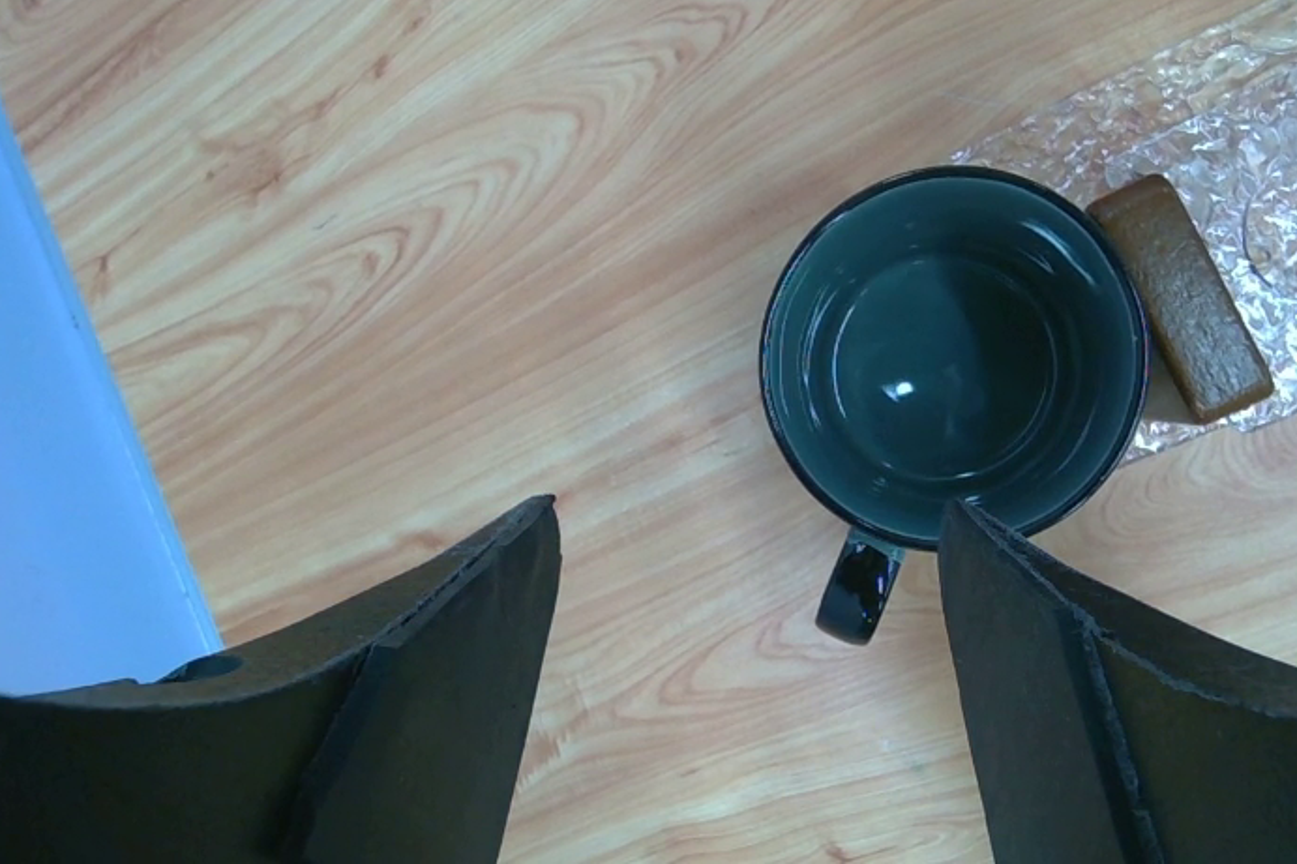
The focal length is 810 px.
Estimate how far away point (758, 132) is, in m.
0.29
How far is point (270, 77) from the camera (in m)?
0.33
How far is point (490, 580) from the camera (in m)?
0.11
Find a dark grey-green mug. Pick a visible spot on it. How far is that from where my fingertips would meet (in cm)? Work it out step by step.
Where the fingertips would meet: pixel (747, 517), depth ≈ 14.9 cm
Dark grey-green mug: pixel (958, 334), depth ≈ 26.9 cm
Ahead = object depth - fingertip depth = 26.9 - 14.9 = 12.0 cm
Right of the fingertips ≈ 6.9 cm
Down from the fingertips ≈ -4.6 cm
Straight-line distance = √(ahead² + right² + down²) = √(12.0² + 6.9² + (-4.6)²) = 14.6 cm
